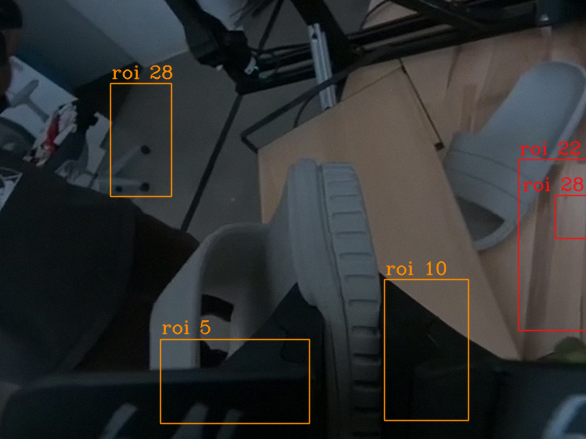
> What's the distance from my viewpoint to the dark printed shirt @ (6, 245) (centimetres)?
62cm
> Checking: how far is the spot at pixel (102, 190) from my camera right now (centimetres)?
287cm
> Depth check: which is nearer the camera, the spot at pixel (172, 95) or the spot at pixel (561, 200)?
The spot at pixel (561, 200)
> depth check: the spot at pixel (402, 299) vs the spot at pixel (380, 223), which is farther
The spot at pixel (380, 223)
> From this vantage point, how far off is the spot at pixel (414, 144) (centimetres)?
37cm
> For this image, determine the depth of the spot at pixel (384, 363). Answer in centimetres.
8cm
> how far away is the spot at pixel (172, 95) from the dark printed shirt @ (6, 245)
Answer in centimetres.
287cm
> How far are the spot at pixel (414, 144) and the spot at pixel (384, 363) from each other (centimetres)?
33cm
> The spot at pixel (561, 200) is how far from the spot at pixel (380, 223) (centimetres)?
23cm
